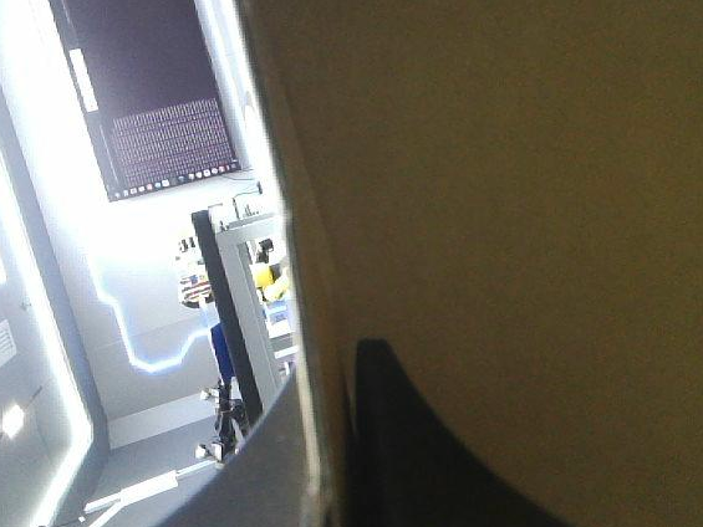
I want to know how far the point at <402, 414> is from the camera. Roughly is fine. Close to 0.09 meters.
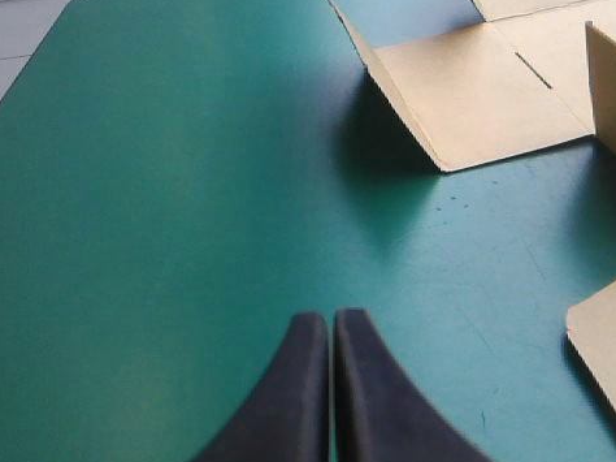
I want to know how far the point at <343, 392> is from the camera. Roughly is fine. Close to 0.09 meters.
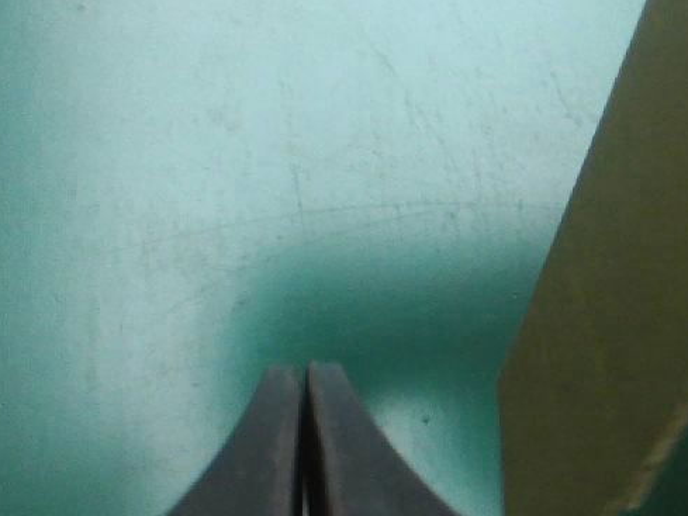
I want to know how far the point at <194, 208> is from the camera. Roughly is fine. Close to 0.28 meters.
